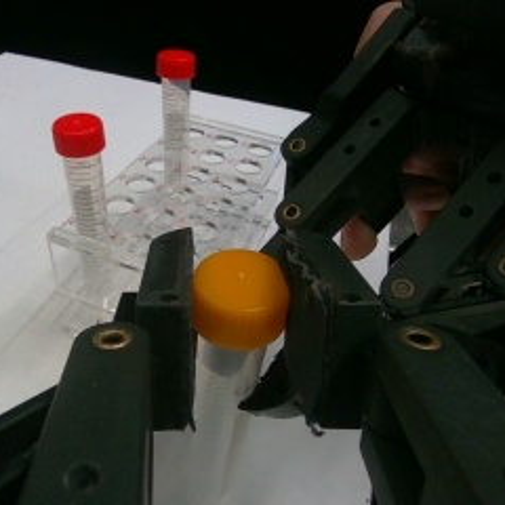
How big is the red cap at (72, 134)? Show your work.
True size ~ 2.0 cm
Edge pixels: (53, 134), (104, 134)
Apparent size = 104 - 53 = 51 px
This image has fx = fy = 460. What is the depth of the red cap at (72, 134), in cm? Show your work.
Distance = focal length * true size / apparent size = 460 * 2.0 / 51 = 18.0 cm
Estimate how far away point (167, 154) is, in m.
0.28
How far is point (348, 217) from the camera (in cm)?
14.1
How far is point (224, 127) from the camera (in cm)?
31.6
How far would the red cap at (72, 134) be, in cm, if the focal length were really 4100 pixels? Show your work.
Distance = focal length * true size / apparent size = 4100 * 2.0 / 51 = 160.8 cm
